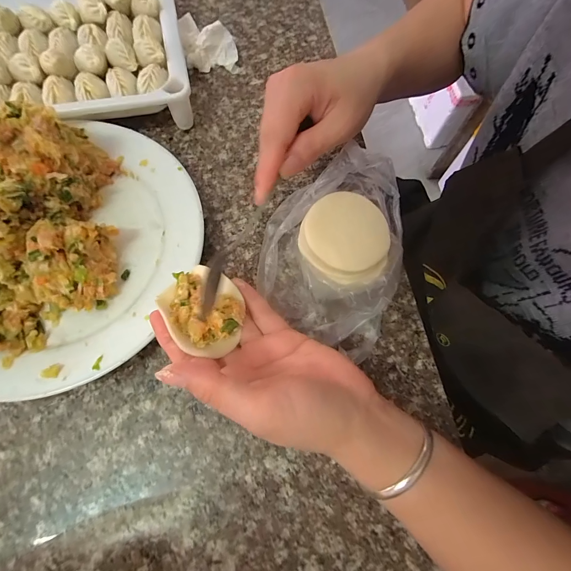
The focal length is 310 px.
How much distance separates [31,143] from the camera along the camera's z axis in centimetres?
22.5

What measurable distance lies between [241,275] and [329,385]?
0.140 m

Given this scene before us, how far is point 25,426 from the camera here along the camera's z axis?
9.14 inches

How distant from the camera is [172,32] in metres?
0.324

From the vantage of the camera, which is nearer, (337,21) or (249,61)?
(249,61)

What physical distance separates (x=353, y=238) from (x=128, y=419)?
22.0 centimetres

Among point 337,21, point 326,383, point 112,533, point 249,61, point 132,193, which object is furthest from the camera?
point 337,21

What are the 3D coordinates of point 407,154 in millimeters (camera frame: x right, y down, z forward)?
(506, -543, 1281)

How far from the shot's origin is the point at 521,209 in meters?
0.247

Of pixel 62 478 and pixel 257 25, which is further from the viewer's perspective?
pixel 257 25

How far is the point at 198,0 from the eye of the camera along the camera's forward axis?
402 mm

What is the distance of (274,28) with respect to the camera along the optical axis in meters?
0.390

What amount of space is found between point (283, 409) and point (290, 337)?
67mm

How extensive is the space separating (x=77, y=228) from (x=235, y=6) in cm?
37.2

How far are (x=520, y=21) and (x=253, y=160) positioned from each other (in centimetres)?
24.3

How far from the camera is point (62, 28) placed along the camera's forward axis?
318mm

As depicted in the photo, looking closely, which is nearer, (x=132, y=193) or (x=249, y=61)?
(x=132, y=193)

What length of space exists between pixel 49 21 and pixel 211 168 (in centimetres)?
22.5

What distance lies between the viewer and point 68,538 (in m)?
0.209

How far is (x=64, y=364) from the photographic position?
22.6 cm

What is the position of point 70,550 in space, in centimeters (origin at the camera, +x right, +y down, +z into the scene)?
(-14.4, 17.8, 20.7)

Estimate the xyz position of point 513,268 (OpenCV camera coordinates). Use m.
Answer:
(0.185, -0.014, 0.251)

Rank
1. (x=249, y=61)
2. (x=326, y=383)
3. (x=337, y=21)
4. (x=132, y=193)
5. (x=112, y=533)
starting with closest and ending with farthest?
(x=326, y=383) < (x=112, y=533) < (x=132, y=193) < (x=249, y=61) < (x=337, y=21)
